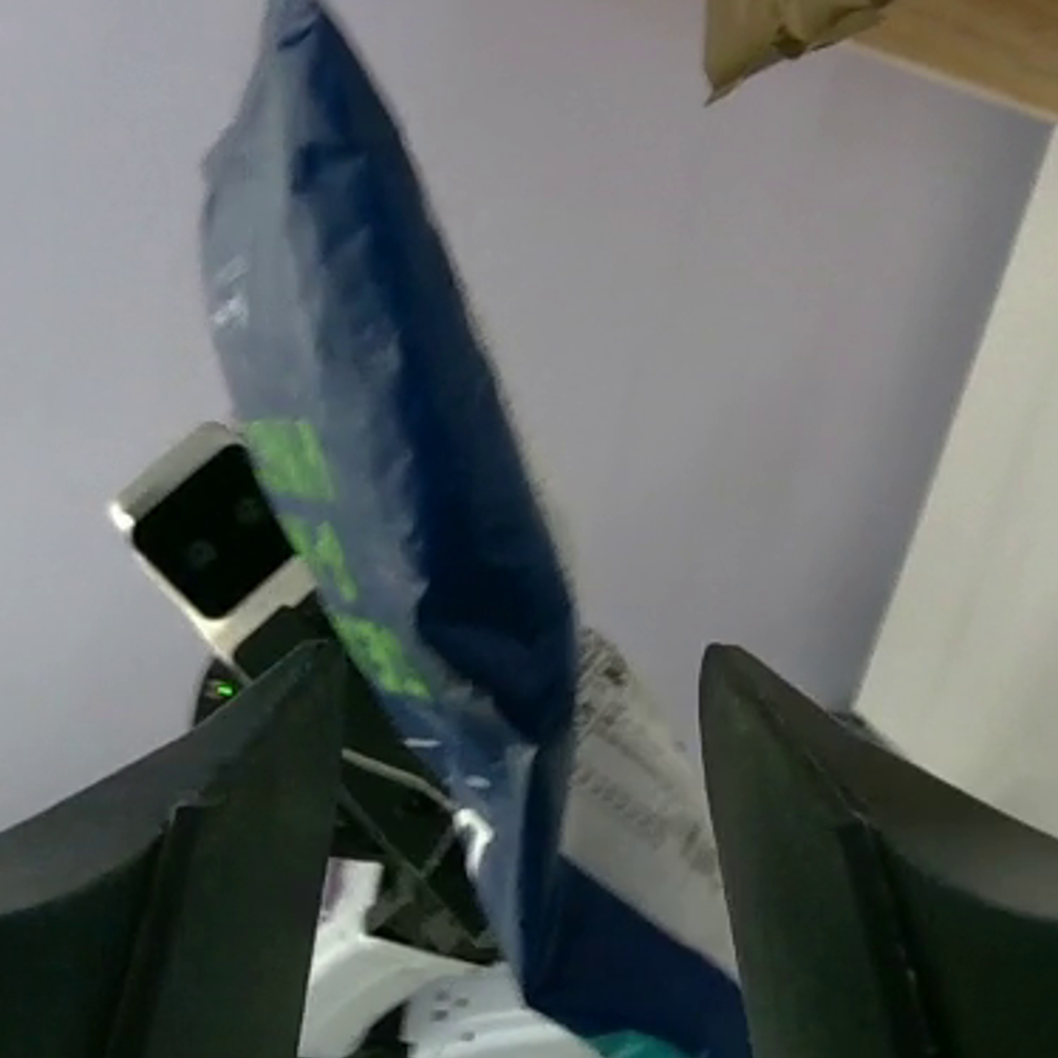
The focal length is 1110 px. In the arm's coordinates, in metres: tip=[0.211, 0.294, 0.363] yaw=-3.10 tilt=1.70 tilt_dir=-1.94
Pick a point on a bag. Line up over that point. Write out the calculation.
Bag: at (383, 487)
Going straight down, the gripper lands at: (518, 671)
Offset right in the image ≈ 0.021 m (measured in the arm's xy plane; from this camera angle, the point appears left of the landing spot)
Offset up in the image ≈ -0.001 m
Image right, in the arm's axes = (cos(yaw), sin(yaw)) = (cos(-3.10), sin(-3.10)) = (-0.999, -0.042)
Image up, in the arm's axes = (-sin(yaw), cos(yaw)) = (0.042, -0.999)
Move = offset right * image right + offset up * image up = 0.021 * (-0.999, -0.042) + (-0.001) * (0.042, -0.999) = (-0.021, 0.000) m
Target = tip + move = (0.211, 0.294) + (-0.021, 0.000) = (0.190, 0.294) m
Distance to move = sqrt((-0.021)^2 + 0.000^2) = 0.021 m
Lined up before moving (within 0.02 m)? 0.021 >= 0.02, so no
